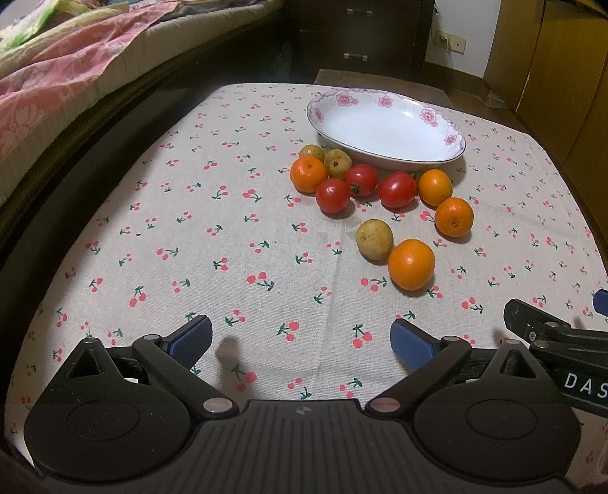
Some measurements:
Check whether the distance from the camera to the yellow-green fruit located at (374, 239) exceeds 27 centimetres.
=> no
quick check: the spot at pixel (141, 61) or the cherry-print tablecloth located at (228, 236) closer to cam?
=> the cherry-print tablecloth located at (228, 236)
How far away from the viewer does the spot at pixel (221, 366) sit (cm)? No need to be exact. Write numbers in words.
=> sixteen centimetres
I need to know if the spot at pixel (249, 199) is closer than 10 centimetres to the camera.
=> no
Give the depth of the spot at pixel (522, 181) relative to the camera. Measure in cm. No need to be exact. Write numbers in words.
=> twenty-eight centimetres
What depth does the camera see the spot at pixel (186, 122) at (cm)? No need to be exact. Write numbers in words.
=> thirty-three centimetres
